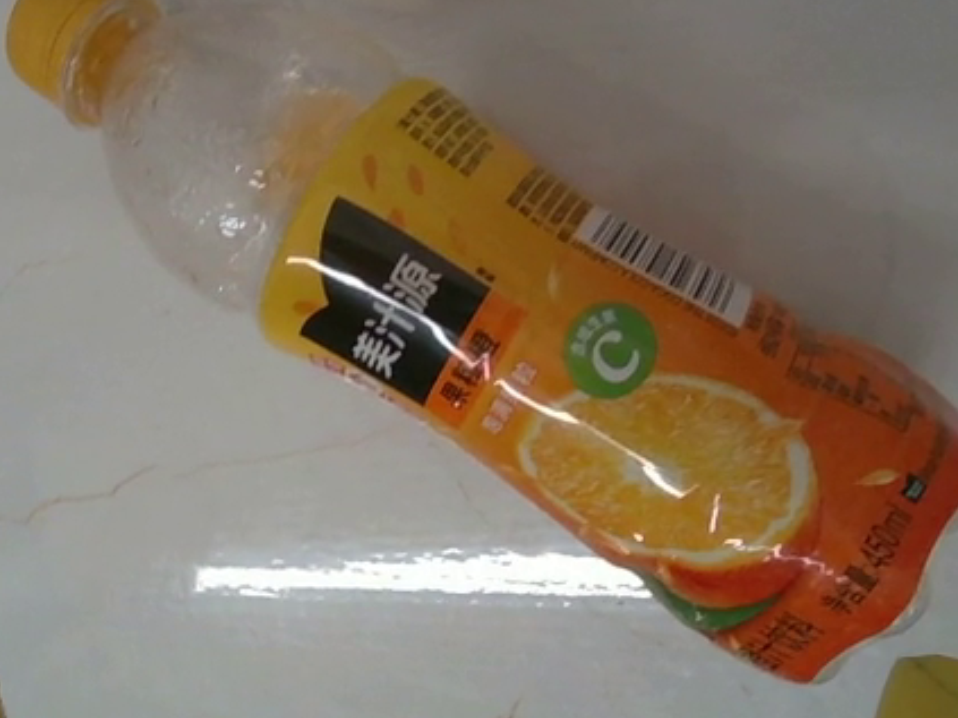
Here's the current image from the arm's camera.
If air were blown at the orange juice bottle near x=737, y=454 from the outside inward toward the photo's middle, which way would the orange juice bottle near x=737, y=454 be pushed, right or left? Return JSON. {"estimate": "left"}
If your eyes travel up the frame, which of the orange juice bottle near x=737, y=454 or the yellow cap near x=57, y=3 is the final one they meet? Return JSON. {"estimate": "the yellow cap"}
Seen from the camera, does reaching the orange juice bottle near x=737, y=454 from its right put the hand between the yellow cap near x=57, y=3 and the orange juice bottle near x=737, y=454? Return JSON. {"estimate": "no"}
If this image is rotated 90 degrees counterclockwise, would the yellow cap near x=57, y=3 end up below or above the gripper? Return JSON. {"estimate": "below"}
